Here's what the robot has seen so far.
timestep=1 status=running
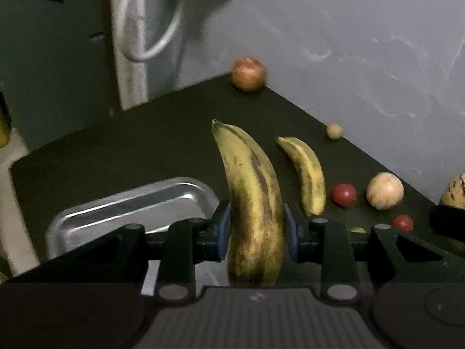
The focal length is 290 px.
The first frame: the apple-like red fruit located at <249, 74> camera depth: 504 millimeters.
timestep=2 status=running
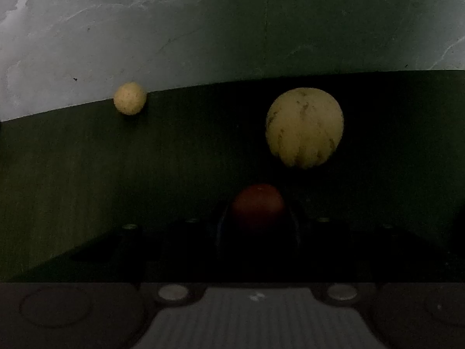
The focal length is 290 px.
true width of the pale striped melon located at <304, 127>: 49 millimeters.
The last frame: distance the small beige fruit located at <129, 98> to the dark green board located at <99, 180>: 67 millimeters.
